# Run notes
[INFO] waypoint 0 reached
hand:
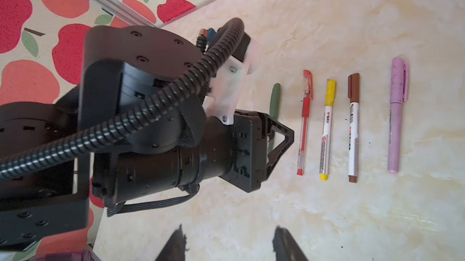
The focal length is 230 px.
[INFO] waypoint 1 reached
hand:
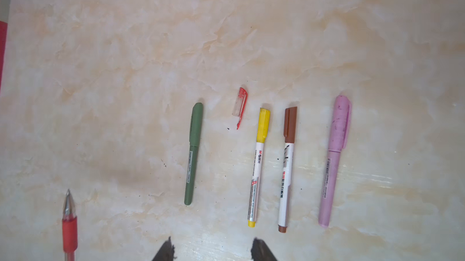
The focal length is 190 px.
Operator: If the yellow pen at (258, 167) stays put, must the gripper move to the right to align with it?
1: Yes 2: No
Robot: 1: Yes
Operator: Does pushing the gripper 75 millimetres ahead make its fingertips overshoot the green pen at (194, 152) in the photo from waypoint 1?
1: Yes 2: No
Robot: 2: No
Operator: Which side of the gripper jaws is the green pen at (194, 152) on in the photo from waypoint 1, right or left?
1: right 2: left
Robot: 2: left
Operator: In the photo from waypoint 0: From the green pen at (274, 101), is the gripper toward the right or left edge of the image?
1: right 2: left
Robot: 2: left
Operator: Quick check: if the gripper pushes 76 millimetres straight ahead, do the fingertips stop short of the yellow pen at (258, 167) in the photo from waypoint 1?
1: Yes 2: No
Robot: 1: Yes
